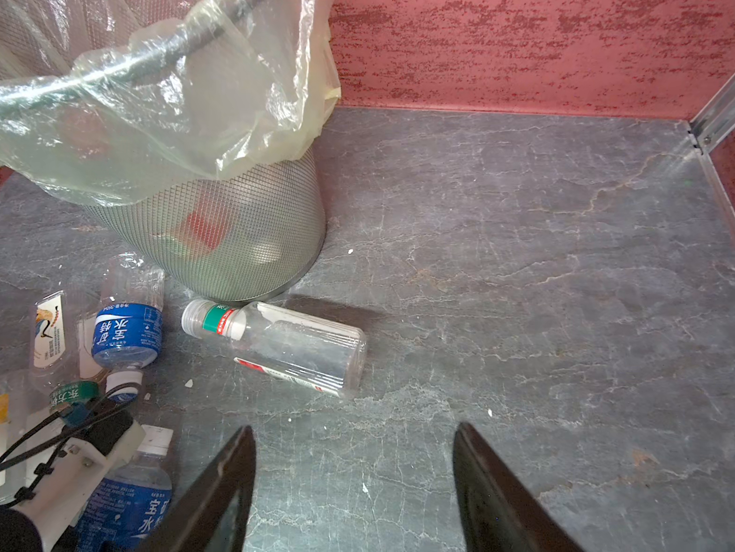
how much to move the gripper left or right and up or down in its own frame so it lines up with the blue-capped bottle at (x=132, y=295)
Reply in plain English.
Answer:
In gripper coordinates, pointing the fingers straight at the blue-capped bottle at (x=132, y=295) calls for a shift of 24.7 centimetres left and 10.8 centimetres down.
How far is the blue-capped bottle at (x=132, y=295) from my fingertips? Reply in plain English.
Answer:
Distance from the claw tips to the blue-capped bottle at (x=132, y=295) is estimated at 36.7 centimetres.
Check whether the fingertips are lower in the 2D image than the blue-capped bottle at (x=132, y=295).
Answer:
Yes.
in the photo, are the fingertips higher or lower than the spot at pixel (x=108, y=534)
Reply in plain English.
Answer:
The fingertips are higher in the photo.
